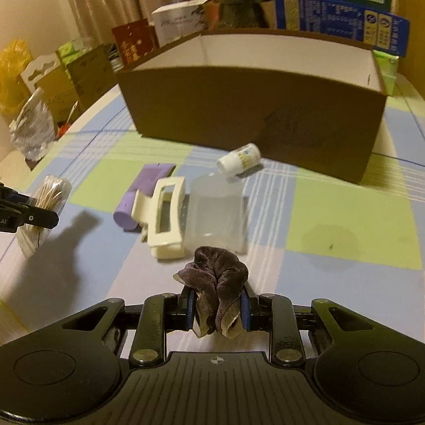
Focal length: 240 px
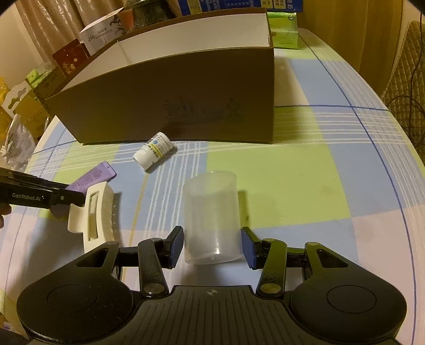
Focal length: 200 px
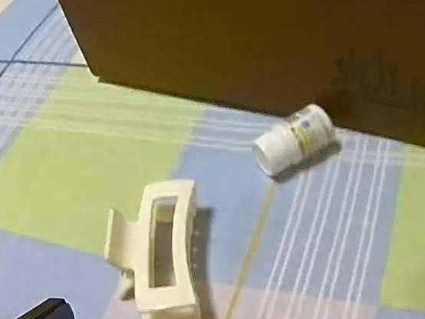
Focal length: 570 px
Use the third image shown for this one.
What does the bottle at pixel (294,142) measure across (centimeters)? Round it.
3 centimetres.

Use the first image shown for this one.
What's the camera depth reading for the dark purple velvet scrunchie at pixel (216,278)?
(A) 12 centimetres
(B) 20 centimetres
(A)

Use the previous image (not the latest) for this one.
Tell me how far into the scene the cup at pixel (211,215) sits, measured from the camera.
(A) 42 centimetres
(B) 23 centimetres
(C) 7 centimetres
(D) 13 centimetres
(D)

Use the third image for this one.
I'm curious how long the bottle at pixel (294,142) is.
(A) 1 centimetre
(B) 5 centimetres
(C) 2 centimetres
(B)

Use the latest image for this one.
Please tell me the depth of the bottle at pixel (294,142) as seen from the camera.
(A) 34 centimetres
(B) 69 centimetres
(A)

